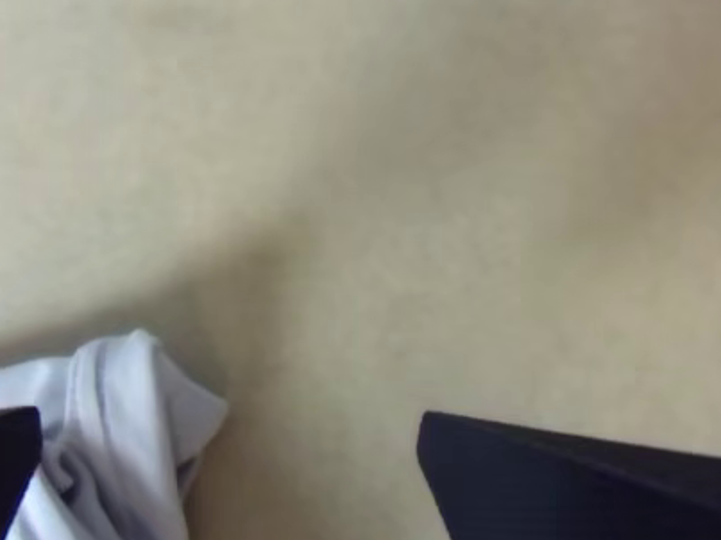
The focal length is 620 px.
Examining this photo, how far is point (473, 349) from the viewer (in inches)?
6.61

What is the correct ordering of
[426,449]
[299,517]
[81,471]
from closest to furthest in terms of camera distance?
[426,449]
[81,471]
[299,517]

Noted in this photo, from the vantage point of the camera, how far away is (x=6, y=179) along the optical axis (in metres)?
0.164

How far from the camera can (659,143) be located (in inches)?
7.15

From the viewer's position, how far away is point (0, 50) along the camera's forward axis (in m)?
0.169

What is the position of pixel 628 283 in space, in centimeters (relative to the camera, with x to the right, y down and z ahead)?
(8.2, 0.4, 17.4)

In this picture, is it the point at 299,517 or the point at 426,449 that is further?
the point at 299,517

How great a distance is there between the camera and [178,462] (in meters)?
0.149

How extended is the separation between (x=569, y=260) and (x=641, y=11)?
0.096 metres

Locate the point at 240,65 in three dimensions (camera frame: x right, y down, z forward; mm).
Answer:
(-34, -61, 174)

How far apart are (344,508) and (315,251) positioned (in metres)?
0.071

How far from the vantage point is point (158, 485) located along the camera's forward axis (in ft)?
0.447

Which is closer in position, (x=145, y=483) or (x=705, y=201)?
(x=145, y=483)

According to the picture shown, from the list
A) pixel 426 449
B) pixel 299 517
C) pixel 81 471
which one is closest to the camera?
pixel 426 449

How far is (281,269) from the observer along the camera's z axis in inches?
6.56

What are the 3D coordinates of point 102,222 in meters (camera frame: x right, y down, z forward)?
(-0.073, -0.014, 0.164)

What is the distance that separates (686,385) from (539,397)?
0.053m

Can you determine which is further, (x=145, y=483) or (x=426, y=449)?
(x=145, y=483)

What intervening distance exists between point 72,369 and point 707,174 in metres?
0.201

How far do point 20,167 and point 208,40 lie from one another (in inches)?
2.76

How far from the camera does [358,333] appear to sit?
166mm

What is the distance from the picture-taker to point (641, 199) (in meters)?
0.178

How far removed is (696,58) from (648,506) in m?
0.187
